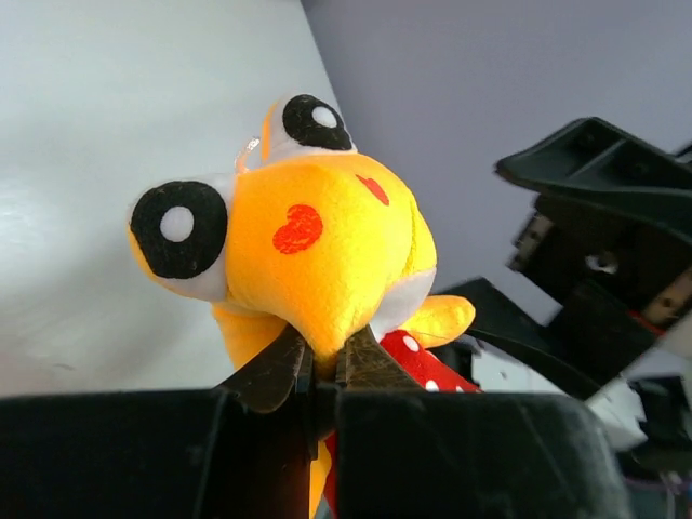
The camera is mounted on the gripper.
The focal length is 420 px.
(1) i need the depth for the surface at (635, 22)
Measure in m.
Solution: around 0.540 m
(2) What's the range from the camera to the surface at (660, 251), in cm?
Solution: around 21.3 cm
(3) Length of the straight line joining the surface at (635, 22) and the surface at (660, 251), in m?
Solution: around 0.495 m
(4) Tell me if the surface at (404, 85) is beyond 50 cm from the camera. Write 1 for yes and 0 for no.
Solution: 1
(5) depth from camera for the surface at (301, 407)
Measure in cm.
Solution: around 7.7 cm
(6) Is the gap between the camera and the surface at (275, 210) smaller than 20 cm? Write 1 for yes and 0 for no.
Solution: 1
